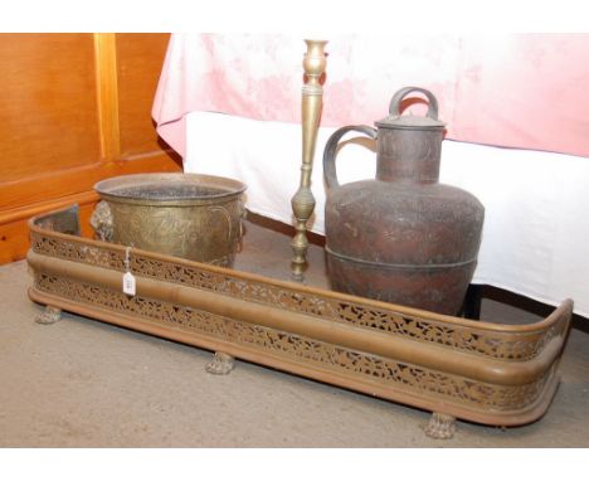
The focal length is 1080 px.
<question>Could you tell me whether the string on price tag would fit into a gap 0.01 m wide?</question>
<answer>no</answer>
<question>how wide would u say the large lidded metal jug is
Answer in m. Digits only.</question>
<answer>0.31</answer>
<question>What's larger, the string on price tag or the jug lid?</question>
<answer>jug lid</answer>
